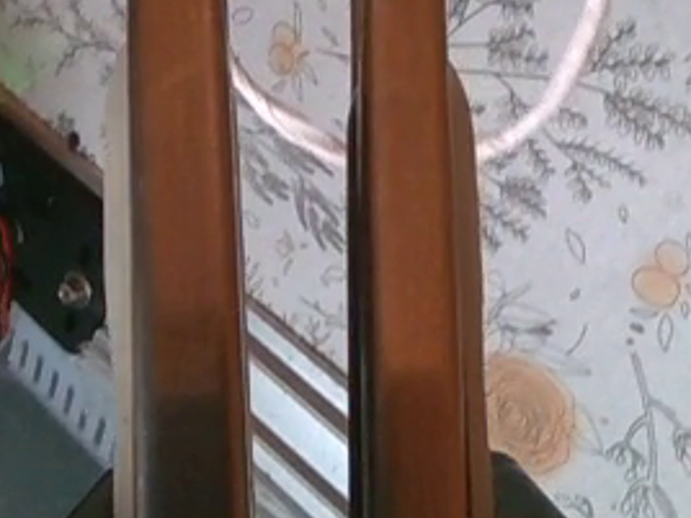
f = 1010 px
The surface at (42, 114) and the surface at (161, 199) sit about 14 inches from each other.
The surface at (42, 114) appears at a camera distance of 16 inches.
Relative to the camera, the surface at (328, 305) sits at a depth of 14 inches.
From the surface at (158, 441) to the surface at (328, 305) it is 11 inches.
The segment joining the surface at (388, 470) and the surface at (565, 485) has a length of 10 inches.
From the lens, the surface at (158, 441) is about 3 inches away.
